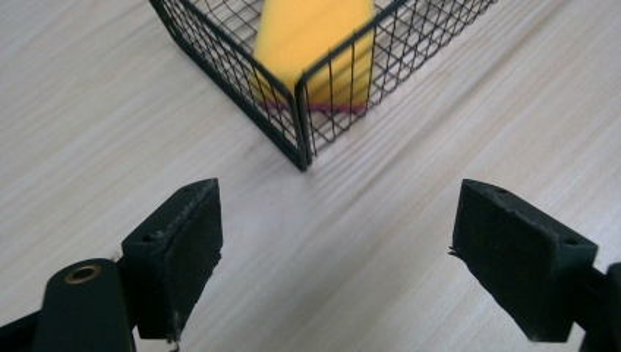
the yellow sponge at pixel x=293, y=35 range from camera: 183 mm
